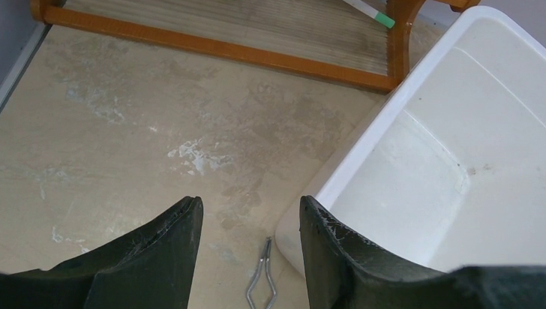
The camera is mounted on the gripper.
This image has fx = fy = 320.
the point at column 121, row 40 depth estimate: 403mm
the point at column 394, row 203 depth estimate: 444mm
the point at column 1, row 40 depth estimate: 356mm
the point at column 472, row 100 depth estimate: 407mm
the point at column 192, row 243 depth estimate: 127mm
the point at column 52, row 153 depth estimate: 352mm
